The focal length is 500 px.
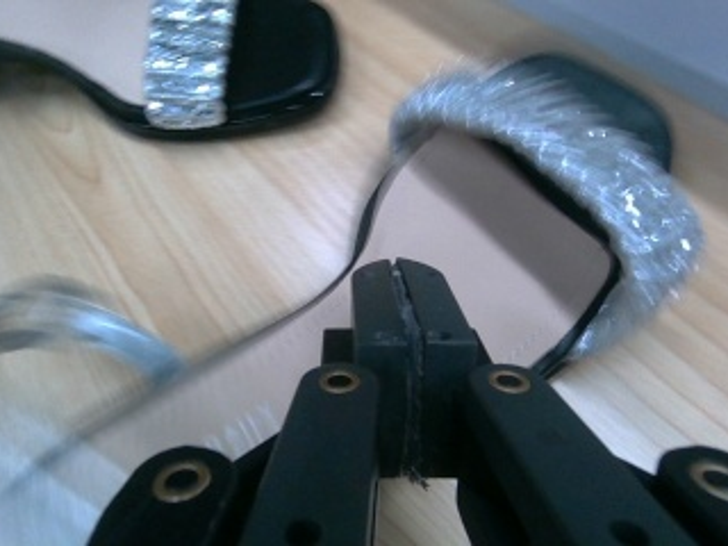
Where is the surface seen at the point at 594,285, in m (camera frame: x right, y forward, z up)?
(0.058, 0.125, -0.003)

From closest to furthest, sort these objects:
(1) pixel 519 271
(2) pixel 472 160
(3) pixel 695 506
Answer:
(3) pixel 695 506 < (1) pixel 519 271 < (2) pixel 472 160

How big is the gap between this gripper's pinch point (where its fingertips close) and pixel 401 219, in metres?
0.057

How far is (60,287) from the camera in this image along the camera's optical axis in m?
0.183

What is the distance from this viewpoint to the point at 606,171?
0.123 metres

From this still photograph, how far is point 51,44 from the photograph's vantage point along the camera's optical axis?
0.212 m

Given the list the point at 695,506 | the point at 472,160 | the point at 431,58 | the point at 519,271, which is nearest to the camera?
the point at 695,506

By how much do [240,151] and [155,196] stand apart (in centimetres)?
3.9

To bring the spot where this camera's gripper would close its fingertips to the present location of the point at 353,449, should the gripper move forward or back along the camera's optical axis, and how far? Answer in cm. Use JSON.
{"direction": "back", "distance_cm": 5.4}

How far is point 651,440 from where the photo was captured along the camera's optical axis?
0.138 meters

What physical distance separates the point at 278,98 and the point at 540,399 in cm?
16.3

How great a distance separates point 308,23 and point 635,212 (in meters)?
0.160

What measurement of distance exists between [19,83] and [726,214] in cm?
31.6

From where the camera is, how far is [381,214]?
16.6cm

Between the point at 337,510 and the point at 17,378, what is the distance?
0.550ft

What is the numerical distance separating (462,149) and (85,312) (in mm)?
146

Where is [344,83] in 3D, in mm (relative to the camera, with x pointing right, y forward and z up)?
(-9, 217, 84)

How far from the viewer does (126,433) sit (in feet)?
0.488

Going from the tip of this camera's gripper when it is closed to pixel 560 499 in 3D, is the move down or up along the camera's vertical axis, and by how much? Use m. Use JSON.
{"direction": "down", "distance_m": 0.016}

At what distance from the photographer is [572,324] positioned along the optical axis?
123 mm

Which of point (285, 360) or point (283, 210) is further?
point (283, 210)

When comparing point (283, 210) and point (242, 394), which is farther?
point (283, 210)

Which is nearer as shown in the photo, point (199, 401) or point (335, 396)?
point (335, 396)

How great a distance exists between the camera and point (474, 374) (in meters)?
0.073

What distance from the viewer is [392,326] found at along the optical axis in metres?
0.082

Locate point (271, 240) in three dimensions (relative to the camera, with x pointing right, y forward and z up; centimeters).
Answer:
(-3.4, 18.3, 1.2)

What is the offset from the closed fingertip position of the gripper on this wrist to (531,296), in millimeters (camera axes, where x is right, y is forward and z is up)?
(38, 18, 0)
